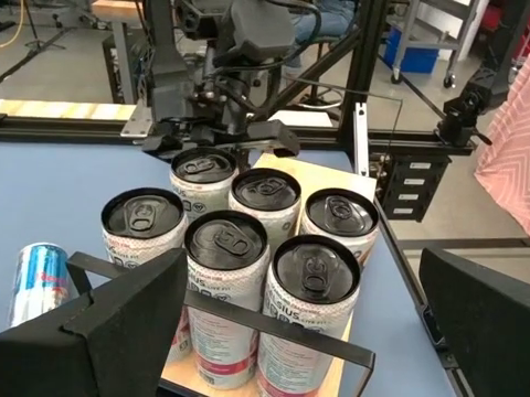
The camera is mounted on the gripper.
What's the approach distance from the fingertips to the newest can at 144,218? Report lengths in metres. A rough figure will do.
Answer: About 0.12 m
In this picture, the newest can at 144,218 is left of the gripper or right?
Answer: Left
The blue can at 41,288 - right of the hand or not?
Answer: No
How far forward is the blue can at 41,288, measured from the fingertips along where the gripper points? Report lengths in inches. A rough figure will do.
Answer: About 8 in
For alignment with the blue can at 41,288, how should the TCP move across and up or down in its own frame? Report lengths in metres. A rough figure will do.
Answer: Left 0.25 m; down 0.15 m
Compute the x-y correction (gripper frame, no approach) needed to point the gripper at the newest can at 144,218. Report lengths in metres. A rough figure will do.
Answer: Left 0.09 m; down 0.04 m
